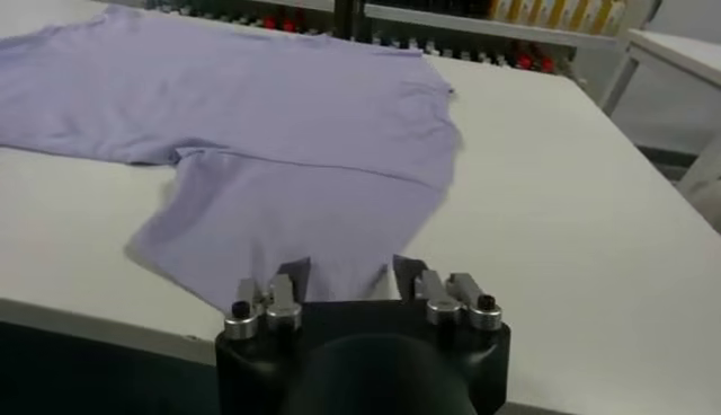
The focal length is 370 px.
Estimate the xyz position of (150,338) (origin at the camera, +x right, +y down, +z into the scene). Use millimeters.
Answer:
(-106, 63, 184)

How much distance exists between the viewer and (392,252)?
24.2 centimetres

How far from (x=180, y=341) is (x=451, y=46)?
5.139 ft

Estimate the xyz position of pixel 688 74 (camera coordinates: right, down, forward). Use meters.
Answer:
(0.752, -0.317, 0.859)

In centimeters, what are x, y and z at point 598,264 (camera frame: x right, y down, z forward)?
(16.8, 3.8, 26.6)

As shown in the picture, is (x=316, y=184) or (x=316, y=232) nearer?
(x=316, y=232)

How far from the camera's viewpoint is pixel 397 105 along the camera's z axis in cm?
42.6

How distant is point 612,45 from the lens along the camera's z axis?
128.9cm

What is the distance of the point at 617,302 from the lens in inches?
9.43

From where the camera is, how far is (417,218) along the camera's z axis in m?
0.274

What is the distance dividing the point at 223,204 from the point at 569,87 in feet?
1.820

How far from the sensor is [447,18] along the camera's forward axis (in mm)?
1274

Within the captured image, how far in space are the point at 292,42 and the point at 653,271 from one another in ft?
1.657

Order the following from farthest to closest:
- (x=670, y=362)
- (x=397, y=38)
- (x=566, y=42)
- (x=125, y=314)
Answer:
(x=397, y=38) > (x=566, y=42) > (x=670, y=362) > (x=125, y=314)

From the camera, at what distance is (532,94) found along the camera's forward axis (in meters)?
0.529

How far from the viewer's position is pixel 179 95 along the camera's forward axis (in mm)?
373

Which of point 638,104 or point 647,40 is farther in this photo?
point 638,104

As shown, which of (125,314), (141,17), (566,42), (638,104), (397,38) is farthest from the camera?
(638,104)

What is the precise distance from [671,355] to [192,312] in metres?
0.267

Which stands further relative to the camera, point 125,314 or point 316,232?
point 316,232

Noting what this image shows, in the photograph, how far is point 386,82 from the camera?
18.63 inches

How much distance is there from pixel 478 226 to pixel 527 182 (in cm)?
9.5

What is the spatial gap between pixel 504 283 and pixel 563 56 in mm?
1637
